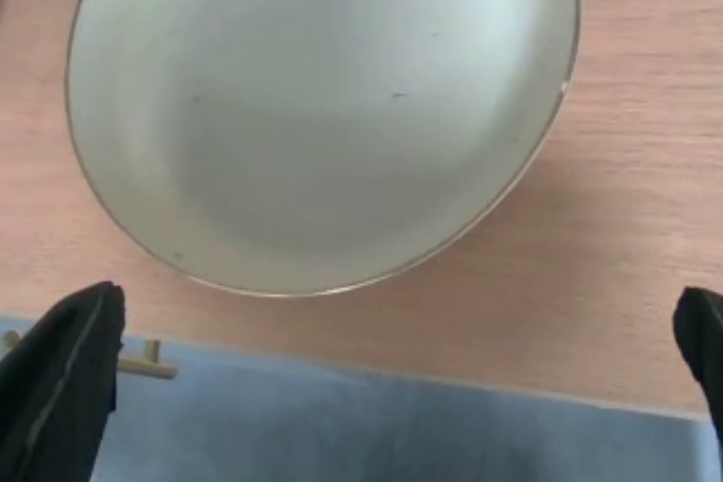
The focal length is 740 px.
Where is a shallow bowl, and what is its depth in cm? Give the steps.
Position in the image: (317, 94)
Endpoints: (68, 112), (556, 112)
Apparent span = 556 - 68 = 488 px
Physical span ≈ 14.3 cm
Distance = focal length * physical span / apparent span = 740 * 14.3 / 488 = 21.7 cm
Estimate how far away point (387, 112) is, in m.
0.226
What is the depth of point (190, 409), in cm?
102.9
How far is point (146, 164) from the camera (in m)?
0.233
